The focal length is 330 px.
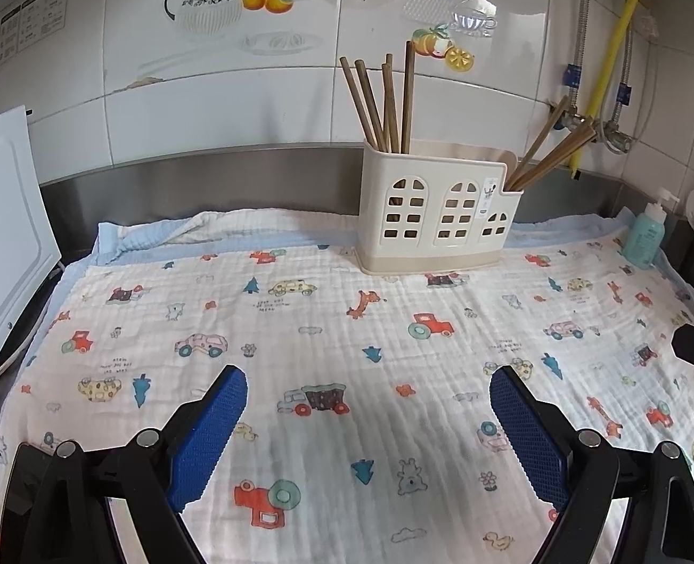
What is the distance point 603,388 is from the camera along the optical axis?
24.0cm

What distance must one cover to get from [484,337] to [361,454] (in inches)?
6.62

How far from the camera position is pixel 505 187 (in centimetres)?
34.1

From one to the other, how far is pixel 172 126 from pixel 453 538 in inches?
20.72

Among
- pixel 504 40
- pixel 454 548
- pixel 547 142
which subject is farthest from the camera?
pixel 547 142

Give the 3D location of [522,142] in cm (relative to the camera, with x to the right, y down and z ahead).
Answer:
(29.4, -23.6, 46.1)

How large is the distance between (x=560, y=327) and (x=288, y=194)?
1.249 ft

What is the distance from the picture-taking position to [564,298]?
0.35 metres

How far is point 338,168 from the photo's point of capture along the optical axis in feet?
1.39

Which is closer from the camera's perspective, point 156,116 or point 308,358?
point 308,358

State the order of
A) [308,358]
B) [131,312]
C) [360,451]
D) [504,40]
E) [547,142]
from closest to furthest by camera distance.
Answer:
1. [360,451]
2. [308,358]
3. [131,312]
4. [504,40]
5. [547,142]

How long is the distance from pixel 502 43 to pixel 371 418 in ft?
1.71

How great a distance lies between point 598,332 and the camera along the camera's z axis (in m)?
0.30

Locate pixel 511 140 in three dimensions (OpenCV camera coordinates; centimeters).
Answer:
(26.7, -23.5, 45.7)

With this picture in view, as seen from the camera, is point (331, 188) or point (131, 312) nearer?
point (131, 312)

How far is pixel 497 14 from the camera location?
1.061 ft

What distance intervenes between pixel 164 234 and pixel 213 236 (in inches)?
3.00

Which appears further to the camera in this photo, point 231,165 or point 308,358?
point 231,165

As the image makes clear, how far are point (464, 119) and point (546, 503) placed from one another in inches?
19.18

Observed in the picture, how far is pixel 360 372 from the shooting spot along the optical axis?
0.26 metres

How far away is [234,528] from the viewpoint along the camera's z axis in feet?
0.50

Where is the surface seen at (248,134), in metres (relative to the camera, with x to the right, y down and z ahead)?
(-0.134, -0.198, 0.398)

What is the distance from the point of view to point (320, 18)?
1.035ft
